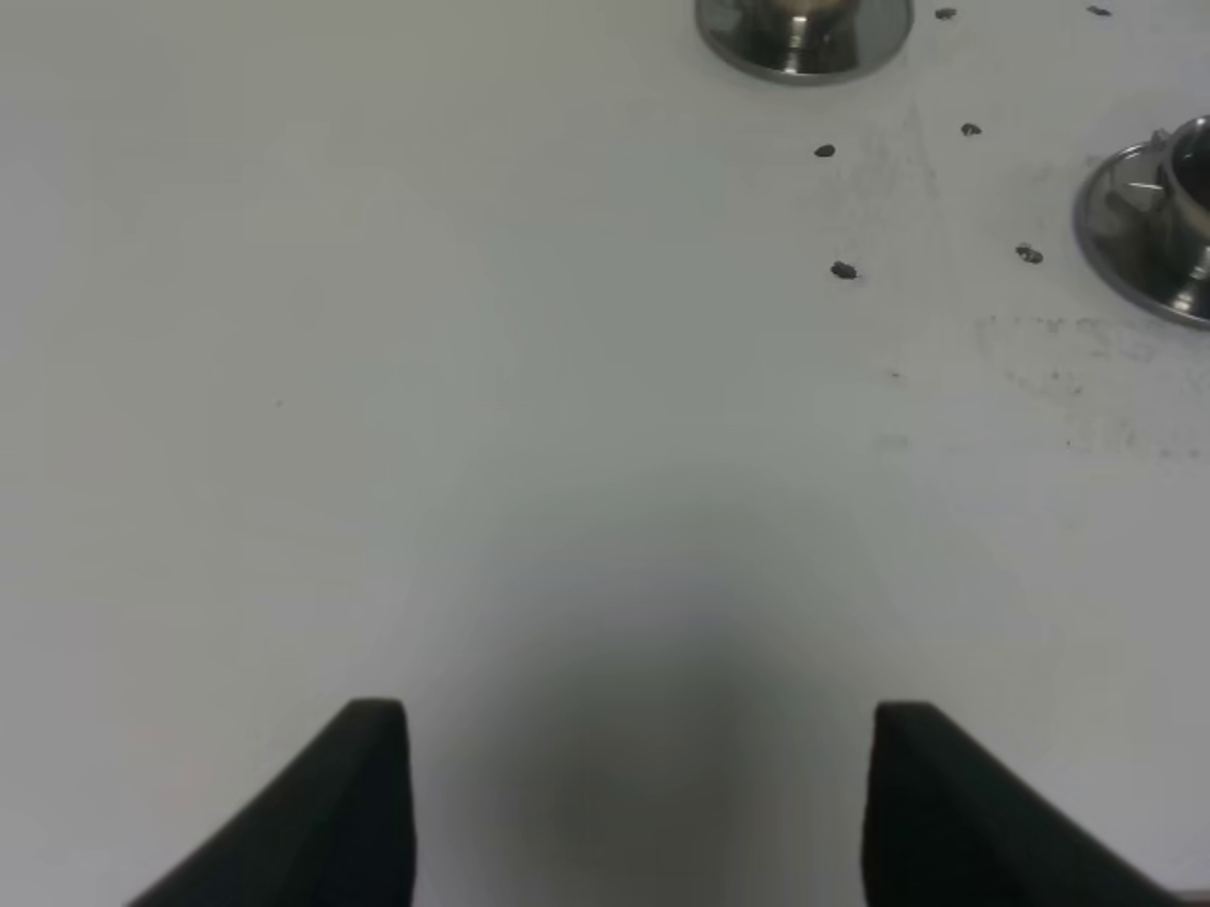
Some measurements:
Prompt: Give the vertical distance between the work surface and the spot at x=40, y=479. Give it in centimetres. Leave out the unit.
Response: 0.0

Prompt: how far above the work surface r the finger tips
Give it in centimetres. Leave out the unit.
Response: 19.6

